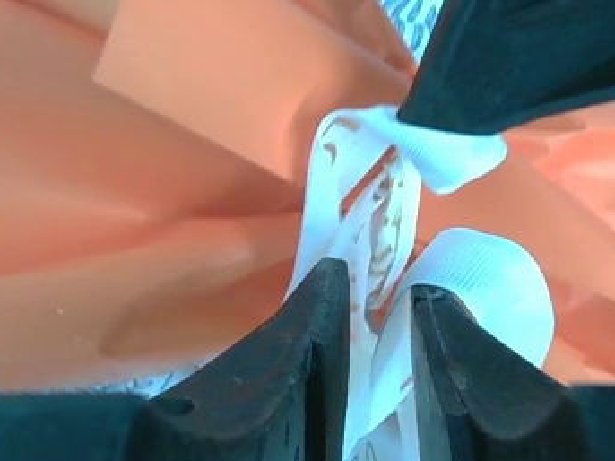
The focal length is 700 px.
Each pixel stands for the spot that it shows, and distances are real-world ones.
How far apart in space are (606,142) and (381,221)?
8.3 cm

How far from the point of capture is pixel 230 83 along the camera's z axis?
14.9cm

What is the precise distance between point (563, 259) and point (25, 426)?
15.4cm

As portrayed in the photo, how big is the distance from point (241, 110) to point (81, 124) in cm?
4.3

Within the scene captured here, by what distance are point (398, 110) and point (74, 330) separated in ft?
0.29

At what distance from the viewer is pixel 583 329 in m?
0.18

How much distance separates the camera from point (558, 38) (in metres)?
0.13

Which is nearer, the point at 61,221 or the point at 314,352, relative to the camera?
the point at 314,352

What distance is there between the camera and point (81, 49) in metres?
0.17

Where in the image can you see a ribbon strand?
[493,282]

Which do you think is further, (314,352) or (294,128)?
(294,128)

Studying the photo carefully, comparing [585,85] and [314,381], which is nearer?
[314,381]

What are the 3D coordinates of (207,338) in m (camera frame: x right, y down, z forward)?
(-0.024, 0.026, 0.176)

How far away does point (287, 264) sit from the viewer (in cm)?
18.0

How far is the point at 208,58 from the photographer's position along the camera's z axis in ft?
0.48

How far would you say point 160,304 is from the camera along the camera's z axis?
171 millimetres

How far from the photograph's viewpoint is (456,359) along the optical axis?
0.299 feet

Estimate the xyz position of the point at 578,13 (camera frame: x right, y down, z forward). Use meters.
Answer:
(0.052, -0.042, 0.128)
